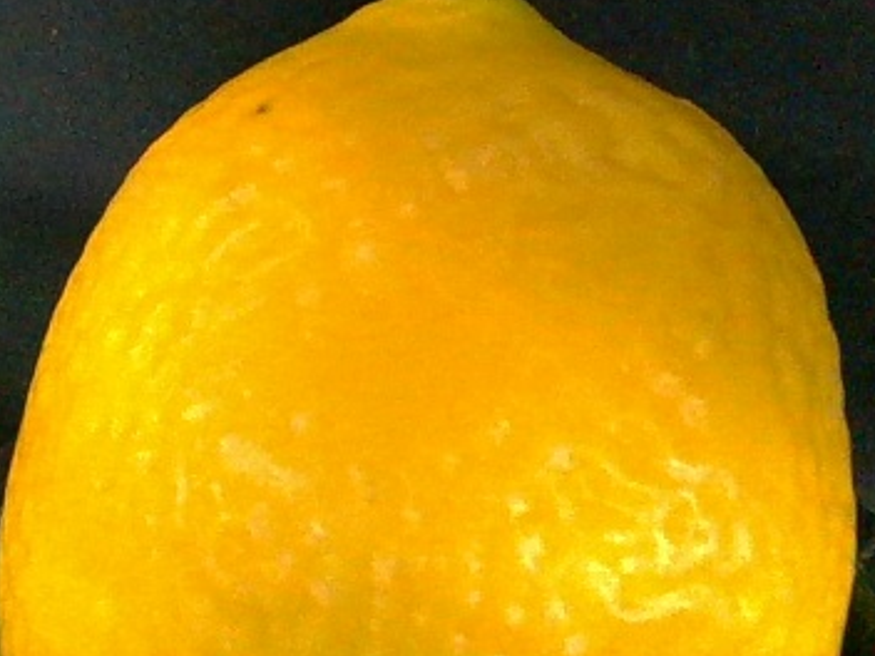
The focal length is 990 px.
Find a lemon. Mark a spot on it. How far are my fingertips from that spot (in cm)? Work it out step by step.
Where the fingertips would meet: at (373, 454), depth ≈ 10.0 cm
Lemon: at (426, 369), depth ≈ 6.0 cm
Forward = object depth - fingertip depth = 6.0 - 10.0 = -4.0 cm
Right of the fingertips ≈ 0.0 cm
Down from the fingertips ≈ -1.4 cm
Straight-line distance = √(forward² + right² + down²) = √((-4.0)² + 0.0² + (-1.4)²) = 4.2 cm
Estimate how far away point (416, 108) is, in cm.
6.7
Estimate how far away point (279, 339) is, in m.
0.061
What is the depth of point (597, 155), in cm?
6.6
